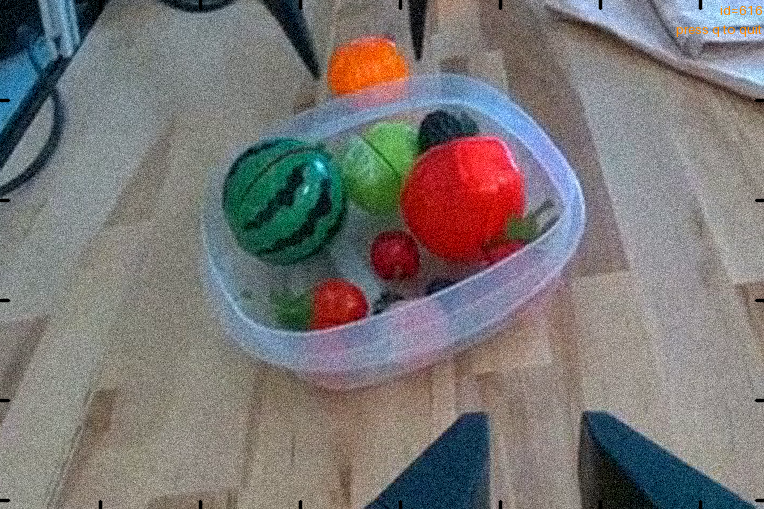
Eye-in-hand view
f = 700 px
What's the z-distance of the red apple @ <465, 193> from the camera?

30.0 centimeters

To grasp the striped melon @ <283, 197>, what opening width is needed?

5.5 centimeters

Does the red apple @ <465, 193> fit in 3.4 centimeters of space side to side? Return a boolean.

false

